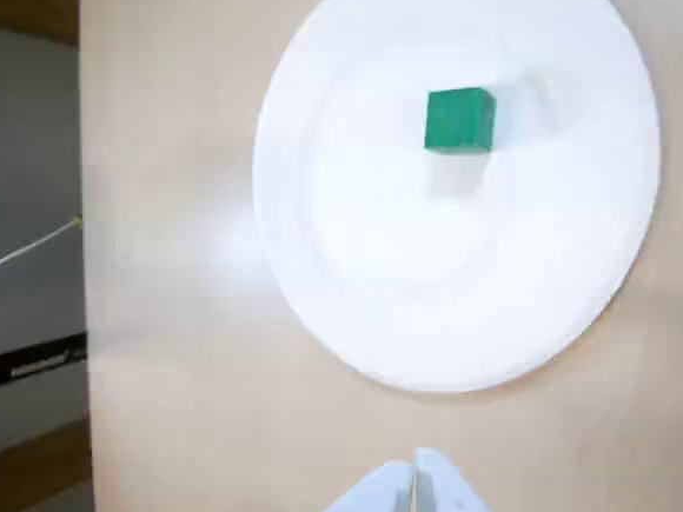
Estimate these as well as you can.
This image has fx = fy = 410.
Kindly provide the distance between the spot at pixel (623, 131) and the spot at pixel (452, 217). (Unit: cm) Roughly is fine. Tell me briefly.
Around 6 cm, point to point.
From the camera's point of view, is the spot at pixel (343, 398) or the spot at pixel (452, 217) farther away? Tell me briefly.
The spot at pixel (343, 398) is farther.
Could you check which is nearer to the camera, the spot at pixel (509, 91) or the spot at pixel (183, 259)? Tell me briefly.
The spot at pixel (509, 91), by the look of it.
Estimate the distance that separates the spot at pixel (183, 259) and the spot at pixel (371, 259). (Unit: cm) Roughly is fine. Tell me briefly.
Looks like 14 cm.
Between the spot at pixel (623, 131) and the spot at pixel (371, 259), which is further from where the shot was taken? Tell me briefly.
The spot at pixel (371, 259) sits farther back.
